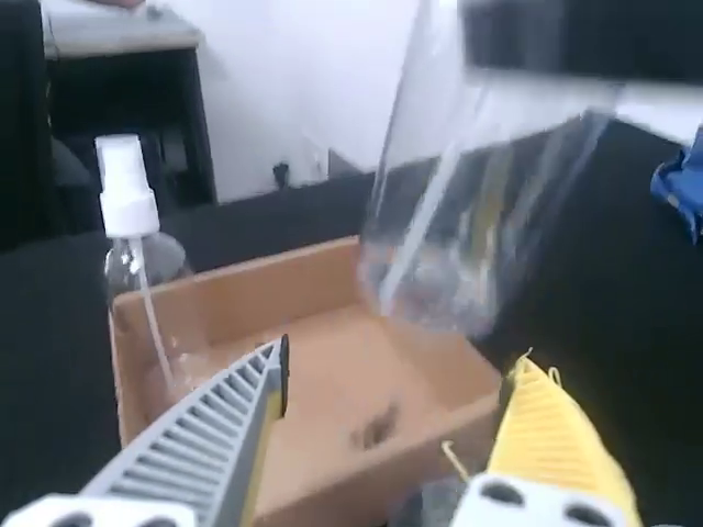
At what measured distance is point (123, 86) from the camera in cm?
147.5

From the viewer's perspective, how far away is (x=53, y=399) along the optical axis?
285mm

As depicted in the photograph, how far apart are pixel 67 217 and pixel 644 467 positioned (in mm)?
756

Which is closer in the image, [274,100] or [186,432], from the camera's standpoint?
[186,432]

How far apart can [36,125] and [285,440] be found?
22.21 inches

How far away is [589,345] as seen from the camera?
12.84 inches

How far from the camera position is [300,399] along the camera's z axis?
286 mm

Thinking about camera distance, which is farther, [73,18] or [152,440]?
[73,18]

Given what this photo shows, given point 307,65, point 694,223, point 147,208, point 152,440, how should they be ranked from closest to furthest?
point 152,440, point 147,208, point 694,223, point 307,65

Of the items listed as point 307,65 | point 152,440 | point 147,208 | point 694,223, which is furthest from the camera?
point 307,65

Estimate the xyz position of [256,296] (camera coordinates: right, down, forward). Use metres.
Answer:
(-0.050, 0.025, 0.306)

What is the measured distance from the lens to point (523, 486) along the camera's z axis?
0.245ft

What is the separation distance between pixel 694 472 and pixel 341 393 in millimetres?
184

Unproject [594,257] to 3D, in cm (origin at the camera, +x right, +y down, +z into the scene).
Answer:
(21.1, 0.0, 41.1)

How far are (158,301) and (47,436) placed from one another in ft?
0.335

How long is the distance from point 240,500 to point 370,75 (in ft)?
3.805

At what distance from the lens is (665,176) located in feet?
1.539

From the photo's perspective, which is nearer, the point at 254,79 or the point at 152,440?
the point at 152,440

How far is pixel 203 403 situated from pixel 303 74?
4.924ft

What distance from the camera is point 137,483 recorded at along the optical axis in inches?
3.11

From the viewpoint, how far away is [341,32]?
3.984 feet

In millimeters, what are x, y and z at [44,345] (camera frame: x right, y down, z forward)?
(-188, 57, 321)

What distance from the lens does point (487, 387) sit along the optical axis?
0.798ft
